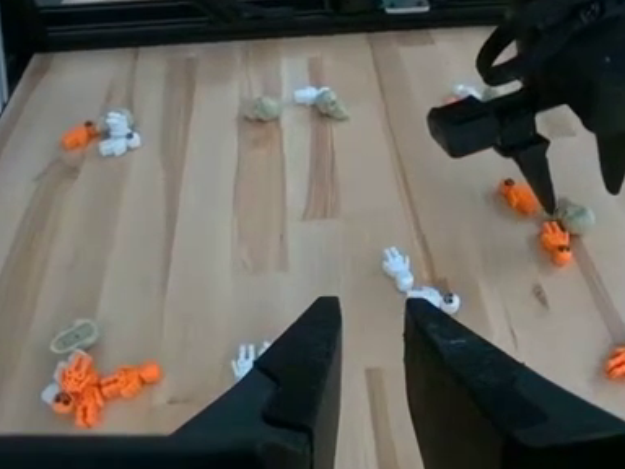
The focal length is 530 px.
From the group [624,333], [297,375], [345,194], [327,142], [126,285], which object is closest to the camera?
[297,375]

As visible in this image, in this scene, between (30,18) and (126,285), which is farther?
(30,18)

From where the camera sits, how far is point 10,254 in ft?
1.316

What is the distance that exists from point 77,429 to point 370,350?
18.1 centimetres

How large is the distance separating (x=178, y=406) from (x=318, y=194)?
196mm

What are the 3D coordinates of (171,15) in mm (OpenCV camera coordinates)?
(-163, -255, 618)

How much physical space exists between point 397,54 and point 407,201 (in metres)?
0.220

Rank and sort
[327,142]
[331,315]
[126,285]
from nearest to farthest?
[331,315] → [126,285] → [327,142]

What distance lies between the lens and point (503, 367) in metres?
0.073

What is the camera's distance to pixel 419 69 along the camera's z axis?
54.5cm

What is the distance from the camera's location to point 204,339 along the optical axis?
1.139ft

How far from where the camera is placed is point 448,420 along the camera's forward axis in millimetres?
77

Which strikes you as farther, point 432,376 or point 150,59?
point 150,59

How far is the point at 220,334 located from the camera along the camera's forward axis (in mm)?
349

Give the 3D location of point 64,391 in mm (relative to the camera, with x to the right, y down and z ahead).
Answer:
(-144, 91, 308)

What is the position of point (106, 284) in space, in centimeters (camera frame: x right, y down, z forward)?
(-14.7, 3.6, 38.1)

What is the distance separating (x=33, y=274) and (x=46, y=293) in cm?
2.4

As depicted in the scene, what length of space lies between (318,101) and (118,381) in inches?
12.13

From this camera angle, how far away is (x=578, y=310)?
1.143 ft

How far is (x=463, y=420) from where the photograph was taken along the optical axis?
72mm

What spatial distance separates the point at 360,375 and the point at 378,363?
0.54 inches

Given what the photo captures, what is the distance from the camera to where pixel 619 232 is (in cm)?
39.1

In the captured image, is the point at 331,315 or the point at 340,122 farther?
the point at 340,122
